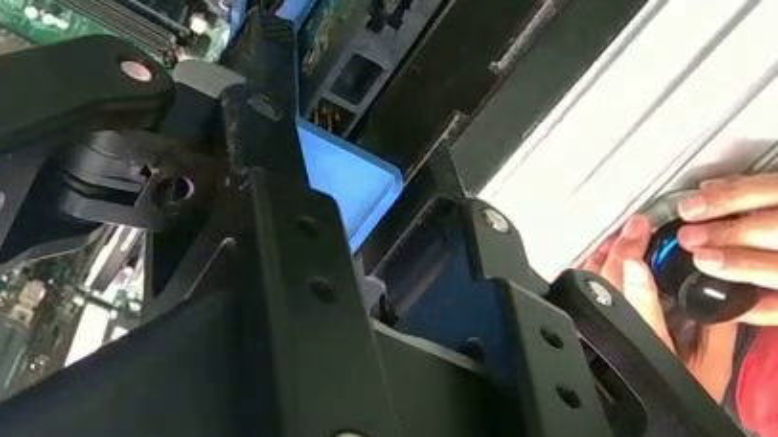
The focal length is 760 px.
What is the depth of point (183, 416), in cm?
6.8
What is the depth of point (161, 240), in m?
0.108
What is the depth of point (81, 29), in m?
0.394
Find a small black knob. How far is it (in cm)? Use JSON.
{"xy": [706, 299], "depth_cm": 42.2}
